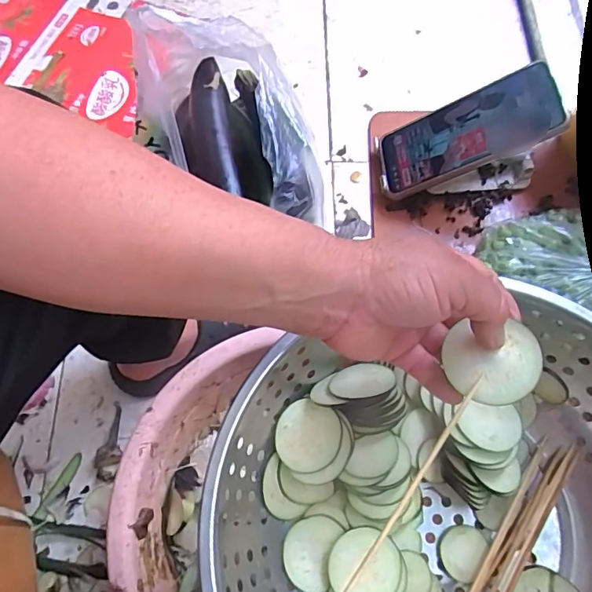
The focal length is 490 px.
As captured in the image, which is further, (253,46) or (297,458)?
(253,46)

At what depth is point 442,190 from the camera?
0.49 meters

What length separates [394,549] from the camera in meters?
0.36

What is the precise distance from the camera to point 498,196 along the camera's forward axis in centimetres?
49.5

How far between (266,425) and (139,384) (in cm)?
34.5

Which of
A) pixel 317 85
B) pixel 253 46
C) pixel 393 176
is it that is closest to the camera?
pixel 393 176

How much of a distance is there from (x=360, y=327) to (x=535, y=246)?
0.26m

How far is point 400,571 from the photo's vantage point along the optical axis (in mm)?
356

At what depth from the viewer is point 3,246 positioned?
0.21m

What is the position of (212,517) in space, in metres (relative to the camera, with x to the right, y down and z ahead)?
(-0.053, 0.141, 0.308)

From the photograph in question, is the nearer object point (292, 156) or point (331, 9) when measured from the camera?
point (292, 156)

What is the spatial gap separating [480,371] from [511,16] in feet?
3.12

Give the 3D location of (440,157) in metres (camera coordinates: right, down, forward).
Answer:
(0.137, -0.132, 0.462)

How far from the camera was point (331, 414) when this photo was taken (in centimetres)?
38.6

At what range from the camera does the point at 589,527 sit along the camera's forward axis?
0.37 m

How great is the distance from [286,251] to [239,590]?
23.0cm

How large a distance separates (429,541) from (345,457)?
0.10 m

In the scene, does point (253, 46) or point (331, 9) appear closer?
point (253, 46)

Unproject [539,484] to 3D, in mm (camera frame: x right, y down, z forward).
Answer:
(189, 147, 379)

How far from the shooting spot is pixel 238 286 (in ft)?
0.80

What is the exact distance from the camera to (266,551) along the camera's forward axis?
0.36 metres

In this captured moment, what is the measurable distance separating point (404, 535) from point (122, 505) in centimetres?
27.5

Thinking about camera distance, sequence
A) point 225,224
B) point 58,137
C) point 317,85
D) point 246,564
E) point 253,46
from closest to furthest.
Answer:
point 58,137 → point 225,224 → point 246,564 → point 253,46 → point 317,85
